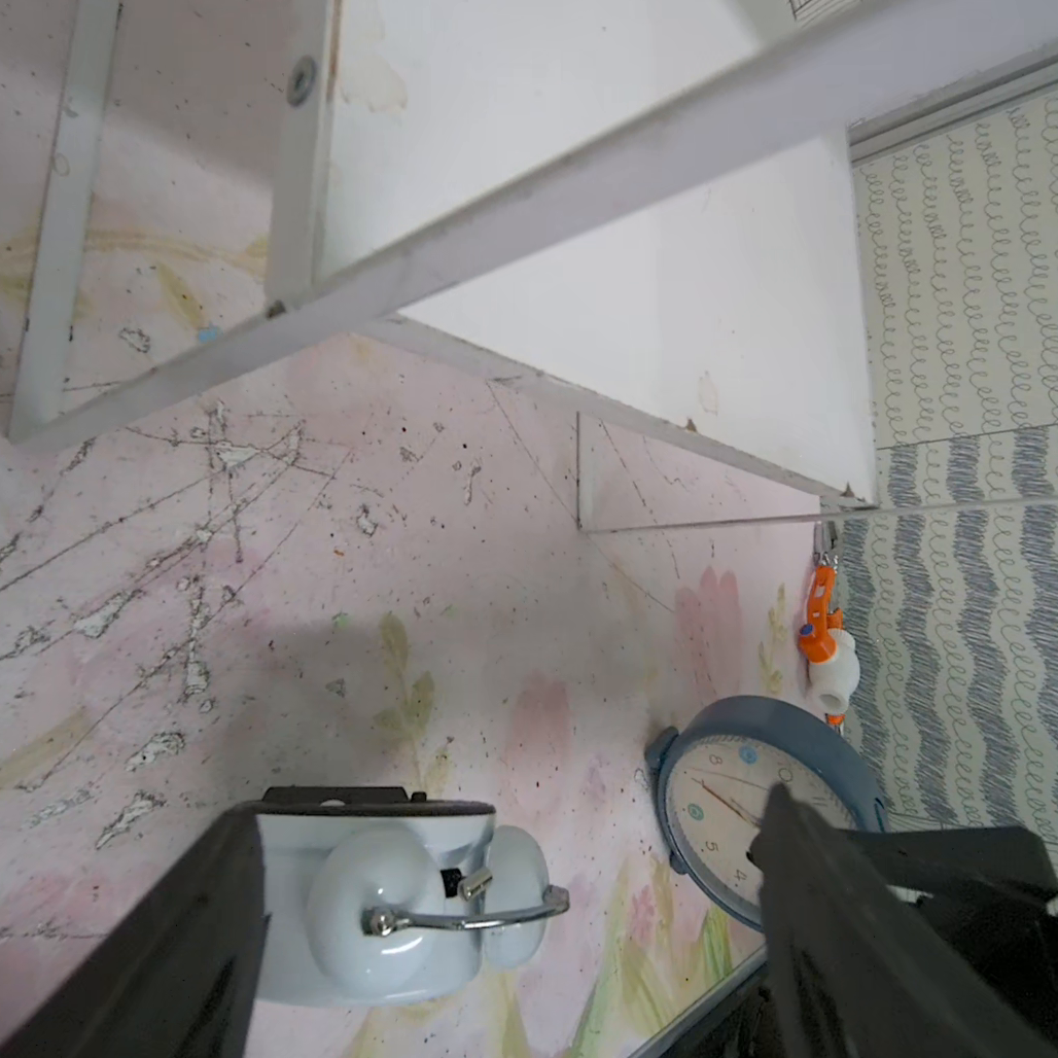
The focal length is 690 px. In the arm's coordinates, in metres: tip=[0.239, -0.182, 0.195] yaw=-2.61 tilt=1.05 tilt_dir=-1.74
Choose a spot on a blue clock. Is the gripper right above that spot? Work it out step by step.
Blue clock: at (752, 743)
Going straight down, the gripper lands at: (75, 738)
Error right in the image ≈ 0.317 m
Error up in the image ≈ -0.024 m
Image right, in the arm's axes = (cos(yaw), sin(yaw)) = (cos(-2.61), sin(-2.61)) = (-0.862, -0.507)
Image up, in the arm's axes = (-sin(yaw), cos(yaw)) = (0.507, -0.862)
Move = error right × image right + error up × image up = 0.317 × (-0.862, -0.507) + (-0.024) × (0.507, -0.862) = (-0.285, -0.140) m
Goal = tip + move = (0.239, -0.182) + (-0.285, -0.140) = (-0.046, -0.322) m
Length of the move = √((-0.285)² + (-0.140)²) = 0.318 m
Lined up (within 0.02 m)? 0.318 ≥ 0.02, so no
